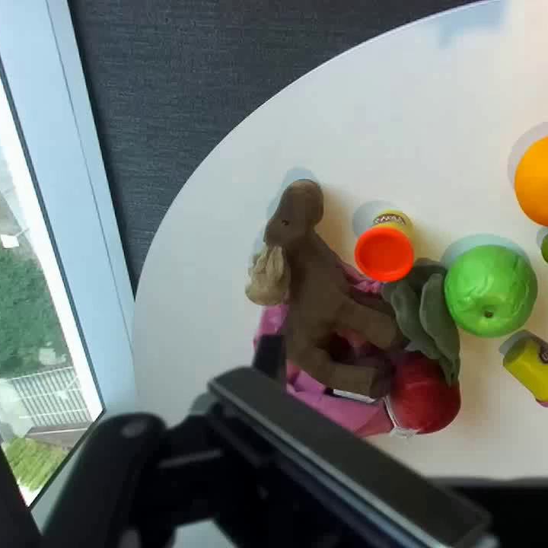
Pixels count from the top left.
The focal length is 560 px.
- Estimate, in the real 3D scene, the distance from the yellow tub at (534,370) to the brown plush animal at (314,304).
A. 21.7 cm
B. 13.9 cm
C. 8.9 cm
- A
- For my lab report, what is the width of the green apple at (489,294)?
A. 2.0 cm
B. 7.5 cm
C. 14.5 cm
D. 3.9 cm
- B
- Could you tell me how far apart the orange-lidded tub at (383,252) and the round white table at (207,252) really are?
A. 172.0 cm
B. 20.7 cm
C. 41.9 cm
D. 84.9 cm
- B
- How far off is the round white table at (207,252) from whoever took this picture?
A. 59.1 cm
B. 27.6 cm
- A
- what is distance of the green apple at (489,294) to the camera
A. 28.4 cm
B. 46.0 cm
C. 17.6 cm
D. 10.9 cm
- B
